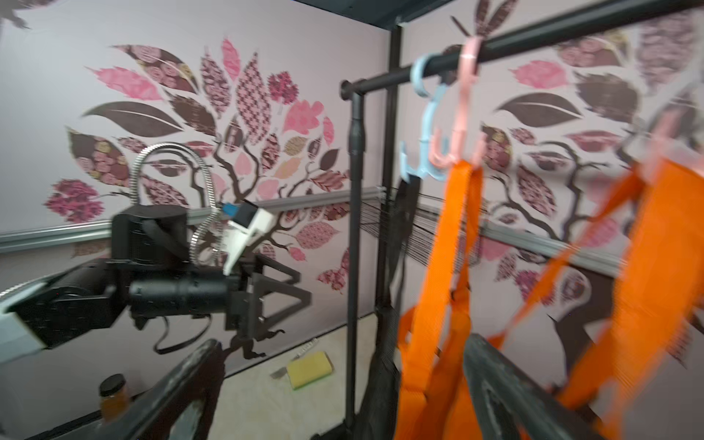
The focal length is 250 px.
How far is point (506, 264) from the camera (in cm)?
63.6
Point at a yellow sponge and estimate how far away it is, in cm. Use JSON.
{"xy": [311, 367], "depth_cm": 71.2}
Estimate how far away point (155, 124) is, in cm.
54.2
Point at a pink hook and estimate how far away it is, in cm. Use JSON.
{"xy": [443, 161], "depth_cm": 26.0}
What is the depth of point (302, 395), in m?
0.650
